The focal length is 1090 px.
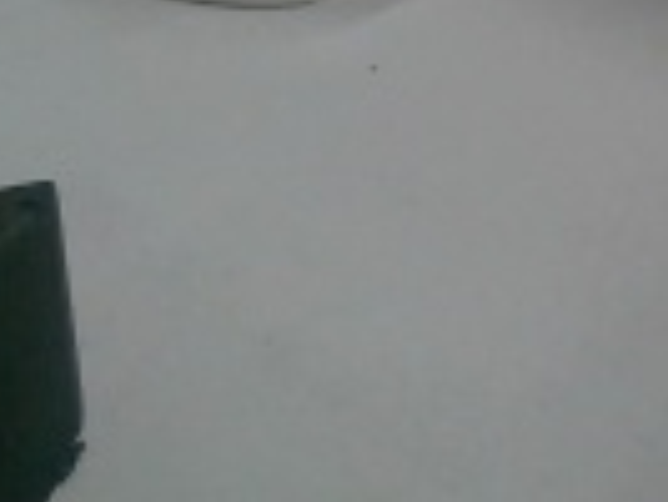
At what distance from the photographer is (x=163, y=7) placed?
0.279 metres

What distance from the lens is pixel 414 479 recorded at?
0.186 m

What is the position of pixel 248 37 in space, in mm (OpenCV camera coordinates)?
(-20, -54, 275)

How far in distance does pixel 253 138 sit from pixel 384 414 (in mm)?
79

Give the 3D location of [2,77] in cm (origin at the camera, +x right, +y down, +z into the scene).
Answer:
(-7.2, -3.9, 25.1)

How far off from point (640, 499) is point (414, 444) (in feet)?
0.132

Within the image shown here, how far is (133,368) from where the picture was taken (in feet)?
0.644

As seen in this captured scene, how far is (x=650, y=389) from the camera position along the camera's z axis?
0.677 feet

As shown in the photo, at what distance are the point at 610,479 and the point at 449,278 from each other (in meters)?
0.053

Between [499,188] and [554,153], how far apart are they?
2.2 cm

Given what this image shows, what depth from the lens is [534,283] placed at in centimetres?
22.4

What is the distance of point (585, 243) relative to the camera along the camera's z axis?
0.235m

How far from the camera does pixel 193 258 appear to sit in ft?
0.712

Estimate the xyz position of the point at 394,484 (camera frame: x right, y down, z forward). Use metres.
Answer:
(0.011, 0.038, 0.185)

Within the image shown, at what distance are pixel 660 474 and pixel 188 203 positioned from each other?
10.7 centimetres

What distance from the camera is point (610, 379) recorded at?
0.680 feet

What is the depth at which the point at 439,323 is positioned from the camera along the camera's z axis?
0.697 feet
